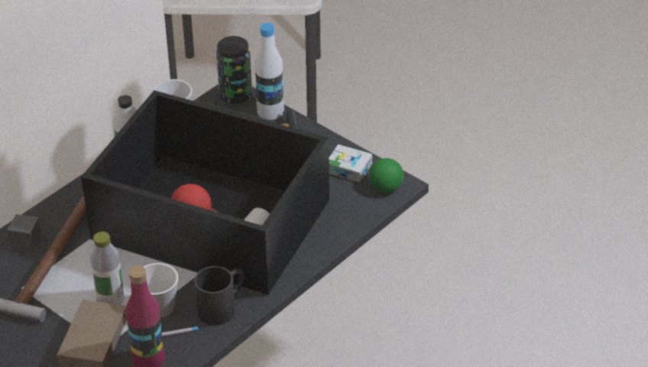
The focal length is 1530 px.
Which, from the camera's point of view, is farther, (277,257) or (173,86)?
(173,86)

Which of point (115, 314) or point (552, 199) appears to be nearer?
point (115, 314)

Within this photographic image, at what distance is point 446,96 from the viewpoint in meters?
4.447

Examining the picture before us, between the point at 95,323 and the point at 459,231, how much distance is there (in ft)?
4.534

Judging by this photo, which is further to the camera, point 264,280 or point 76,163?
point 76,163

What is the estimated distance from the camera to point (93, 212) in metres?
3.055

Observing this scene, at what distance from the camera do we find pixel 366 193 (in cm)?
321.5

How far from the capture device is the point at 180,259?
3.034 meters

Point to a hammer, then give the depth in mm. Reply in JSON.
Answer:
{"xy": [43, 270], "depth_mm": 3018}

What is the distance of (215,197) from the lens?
3.202m

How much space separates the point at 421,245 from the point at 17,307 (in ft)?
4.398

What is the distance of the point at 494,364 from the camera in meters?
3.670

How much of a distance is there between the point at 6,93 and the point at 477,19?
1860mm

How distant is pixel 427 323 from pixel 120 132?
3.434 ft

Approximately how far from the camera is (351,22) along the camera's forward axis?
4.728 m

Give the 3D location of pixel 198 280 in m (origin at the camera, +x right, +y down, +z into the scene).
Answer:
(-0.240, 0.185, 2.923)

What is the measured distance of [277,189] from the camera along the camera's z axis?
10.563ft

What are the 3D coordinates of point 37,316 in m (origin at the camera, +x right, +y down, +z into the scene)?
(-0.549, 0.254, 2.929)
